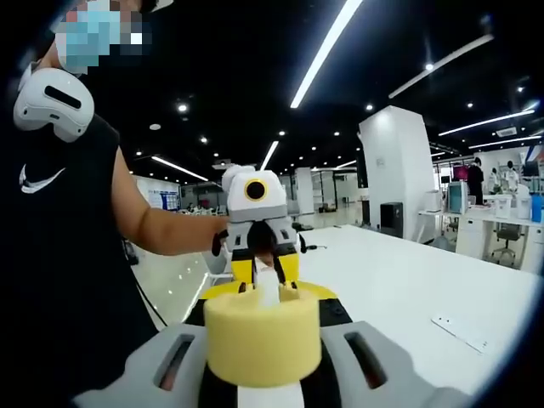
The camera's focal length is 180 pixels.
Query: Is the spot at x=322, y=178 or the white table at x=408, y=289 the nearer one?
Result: white table at x=408, y=289
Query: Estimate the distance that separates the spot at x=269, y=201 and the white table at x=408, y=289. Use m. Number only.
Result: 0.72
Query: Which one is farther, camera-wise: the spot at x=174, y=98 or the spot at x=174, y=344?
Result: spot at x=174, y=98
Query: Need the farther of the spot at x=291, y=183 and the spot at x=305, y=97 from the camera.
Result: spot at x=291, y=183
